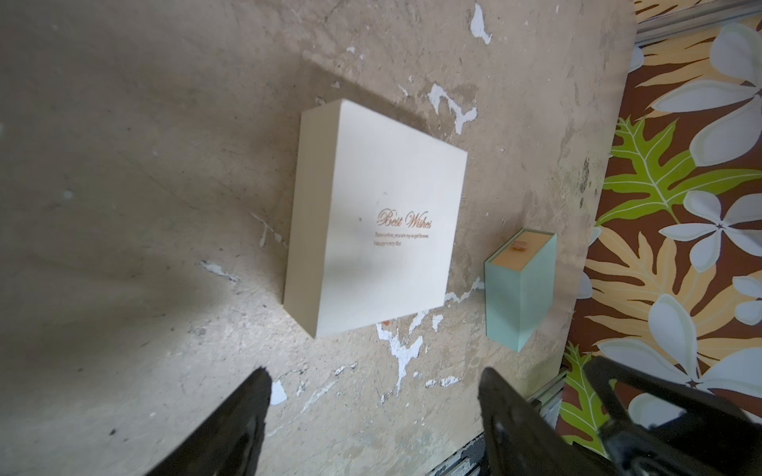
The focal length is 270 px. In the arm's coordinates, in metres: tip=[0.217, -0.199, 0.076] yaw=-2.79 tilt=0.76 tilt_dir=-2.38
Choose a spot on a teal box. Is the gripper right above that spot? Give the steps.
Teal box: pixel (520, 273)
Going straight down, the gripper lands at: (297, 315)
Gap right in the image ≈ 0.199 m
Gap up in the image ≈ -0.013 m (as if seen from straight overhead; perspective puts the point's pixel above the landing spot)
Image right, in the arm's axes = (cos(yaw), sin(yaw)) = (cos(-2.79), sin(-2.79)) = (-0.939, -0.344)
Image up, in the arm's axes = (-sin(yaw), cos(yaw)) = (0.344, -0.939)
Move = gap right × image right + gap up × image up = 0.199 × (-0.939, -0.344) + (-0.013) × (0.344, -0.939) = (-0.191, -0.056) m
New position = tip + move = (0.217, -0.199) + (-0.191, -0.056) = (0.026, -0.255) m
Distance to move = √((-0.191)² + (-0.056)²) = 0.199 m
Lined up (within 0.02 m)? 0.199 ≥ 0.02, so no
